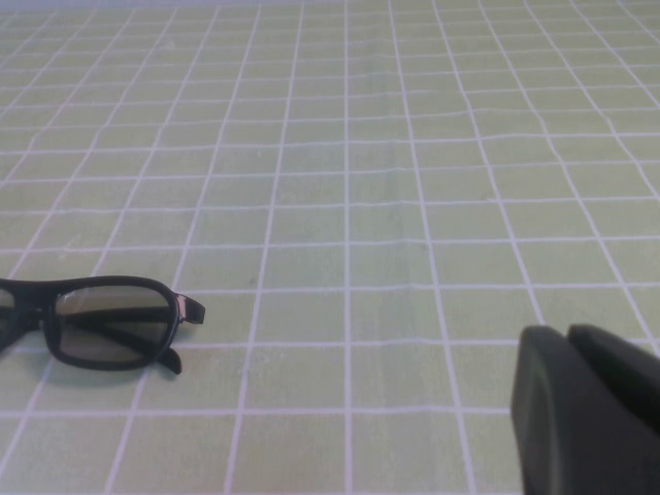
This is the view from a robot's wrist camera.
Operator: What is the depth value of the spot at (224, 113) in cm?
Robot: 55.6 cm
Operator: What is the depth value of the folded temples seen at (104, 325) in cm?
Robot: 33.5 cm
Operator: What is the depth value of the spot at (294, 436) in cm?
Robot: 28.4 cm
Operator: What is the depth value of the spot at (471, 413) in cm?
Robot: 28.9 cm
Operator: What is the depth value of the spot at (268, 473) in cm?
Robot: 27.0 cm
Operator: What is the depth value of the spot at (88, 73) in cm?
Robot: 64.8 cm
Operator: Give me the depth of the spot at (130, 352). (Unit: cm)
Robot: 32.6 cm
